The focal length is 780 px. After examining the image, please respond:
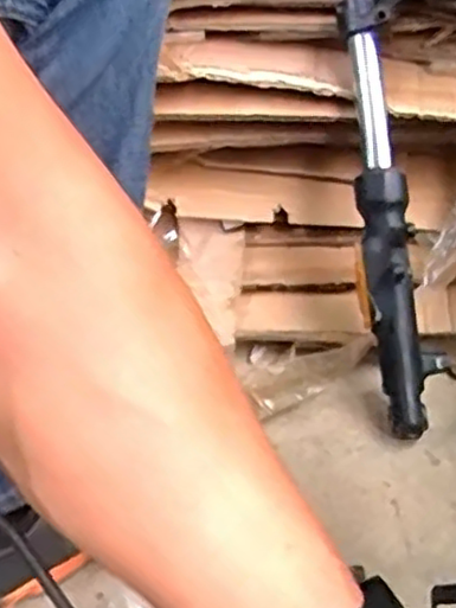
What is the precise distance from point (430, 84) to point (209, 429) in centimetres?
48.9

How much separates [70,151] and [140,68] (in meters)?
0.14

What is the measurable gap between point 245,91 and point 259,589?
0.49 metres

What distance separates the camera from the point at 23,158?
252 mm

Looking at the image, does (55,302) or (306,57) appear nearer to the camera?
(55,302)

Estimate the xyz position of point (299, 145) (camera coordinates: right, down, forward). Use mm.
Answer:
(66, -146, 708)

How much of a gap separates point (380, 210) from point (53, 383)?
0.42m

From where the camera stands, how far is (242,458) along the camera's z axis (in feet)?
0.91

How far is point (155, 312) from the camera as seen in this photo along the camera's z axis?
26.5cm

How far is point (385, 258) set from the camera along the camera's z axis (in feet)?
2.06

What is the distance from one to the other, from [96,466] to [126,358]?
36 millimetres

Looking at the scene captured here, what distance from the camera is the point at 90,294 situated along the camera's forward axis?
0.26 meters

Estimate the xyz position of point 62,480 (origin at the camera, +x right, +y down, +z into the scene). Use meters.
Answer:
(-0.052, 0.056, 0.265)

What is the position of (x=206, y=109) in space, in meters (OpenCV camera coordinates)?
(-0.018, -0.173, 0.691)

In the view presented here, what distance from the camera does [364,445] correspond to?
2.066 feet

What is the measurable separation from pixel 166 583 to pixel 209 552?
18mm

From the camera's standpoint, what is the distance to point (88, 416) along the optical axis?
0.26 meters

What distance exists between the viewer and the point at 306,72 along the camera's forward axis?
675mm

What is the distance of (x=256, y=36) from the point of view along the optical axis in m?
0.69

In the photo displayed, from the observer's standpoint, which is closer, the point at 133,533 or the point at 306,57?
the point at 133,533
